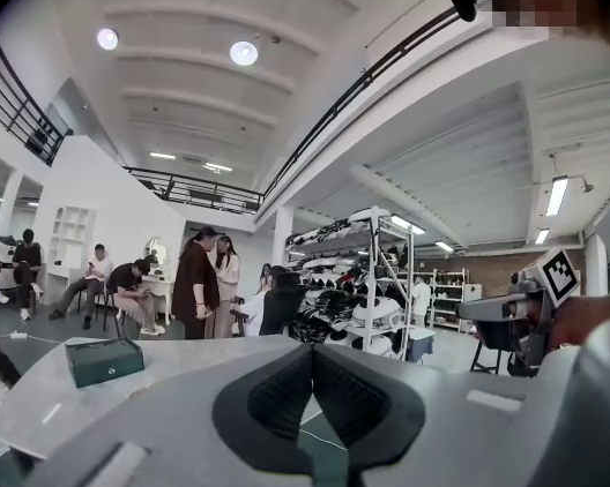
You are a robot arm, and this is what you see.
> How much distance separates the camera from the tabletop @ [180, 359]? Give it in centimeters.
around 53.8 cm
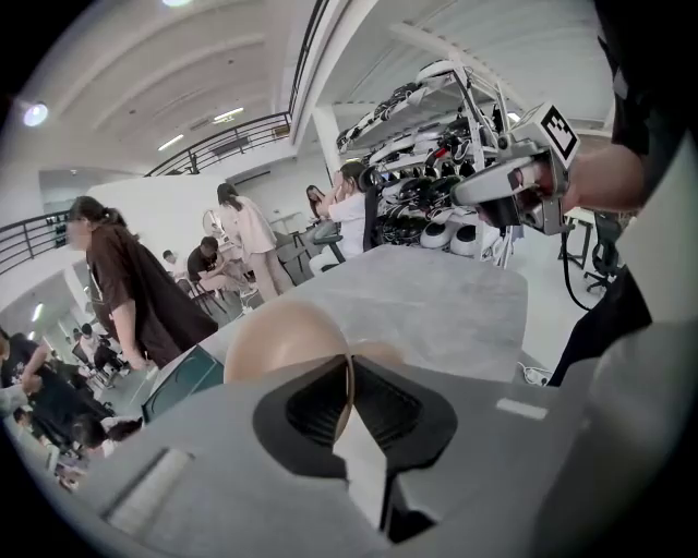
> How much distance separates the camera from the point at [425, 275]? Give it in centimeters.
around 51.8 cm
